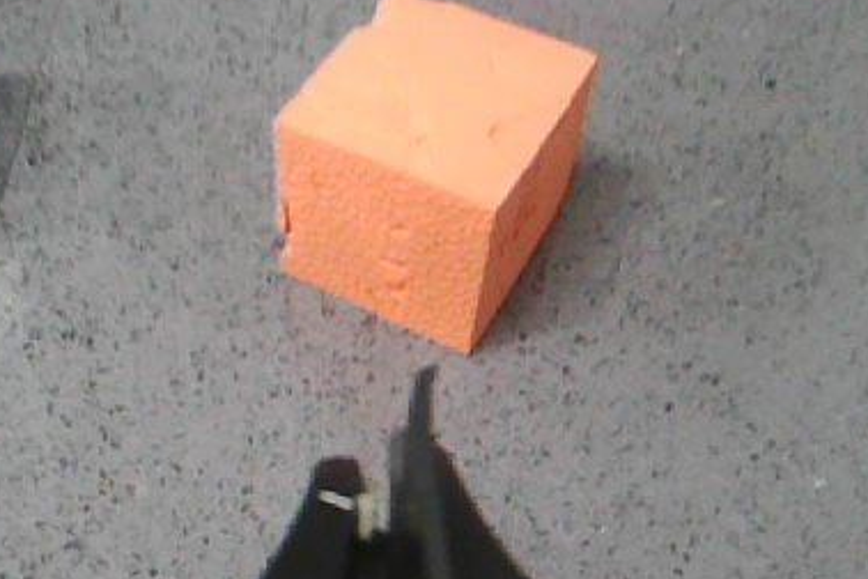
In the photo, the orange foam cube is found to the right of the gripper.
